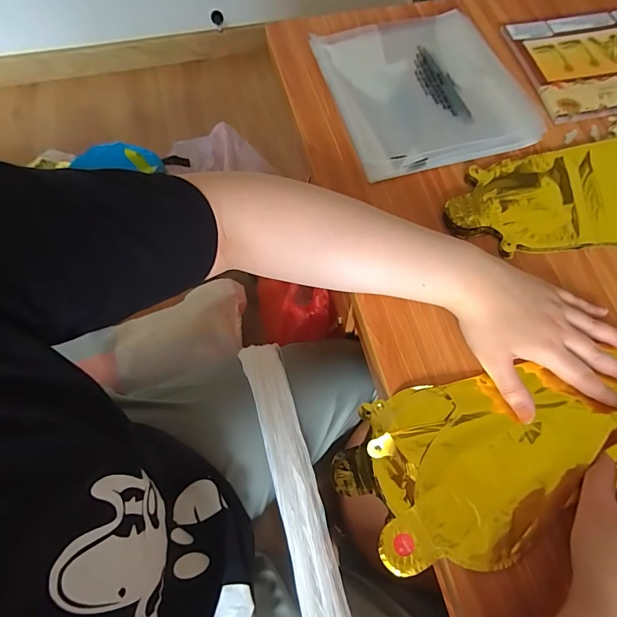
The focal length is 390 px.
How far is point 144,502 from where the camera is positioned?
0.312 meters

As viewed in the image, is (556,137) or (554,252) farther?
(556,137)

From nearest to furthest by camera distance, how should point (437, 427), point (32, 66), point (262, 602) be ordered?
point (437, 427) < point (262, 602) < point (32, 66)

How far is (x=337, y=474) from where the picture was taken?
0.331 metres

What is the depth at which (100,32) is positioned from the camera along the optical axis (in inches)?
60.86

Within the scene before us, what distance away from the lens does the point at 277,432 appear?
0.493 meters

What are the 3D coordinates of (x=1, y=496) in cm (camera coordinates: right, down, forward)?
(-16.2, 10.2, 21.3)

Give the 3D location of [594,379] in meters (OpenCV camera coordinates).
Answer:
(0.243, 0.061, 0.312)

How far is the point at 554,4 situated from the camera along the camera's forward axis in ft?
1.759

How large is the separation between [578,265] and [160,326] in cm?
58.1

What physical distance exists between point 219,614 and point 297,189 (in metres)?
0.418

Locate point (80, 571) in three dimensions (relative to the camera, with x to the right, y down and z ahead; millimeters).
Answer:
(-145, 170, 248)

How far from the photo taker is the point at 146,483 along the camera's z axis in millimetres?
320

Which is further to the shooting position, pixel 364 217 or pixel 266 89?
pixel 266 89

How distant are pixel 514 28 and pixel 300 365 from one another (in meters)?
0.520

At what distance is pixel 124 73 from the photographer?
1670 millimetres

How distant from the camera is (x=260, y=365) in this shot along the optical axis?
562 millimetres

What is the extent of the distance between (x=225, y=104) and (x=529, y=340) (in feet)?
5.978

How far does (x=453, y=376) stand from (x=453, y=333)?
0.129 ft

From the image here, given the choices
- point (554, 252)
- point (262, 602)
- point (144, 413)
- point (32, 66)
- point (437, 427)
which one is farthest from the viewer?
point (32, 66)

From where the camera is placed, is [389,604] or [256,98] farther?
[256,98]

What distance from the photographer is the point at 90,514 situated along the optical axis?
0.867 feet

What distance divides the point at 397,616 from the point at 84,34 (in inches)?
76.06
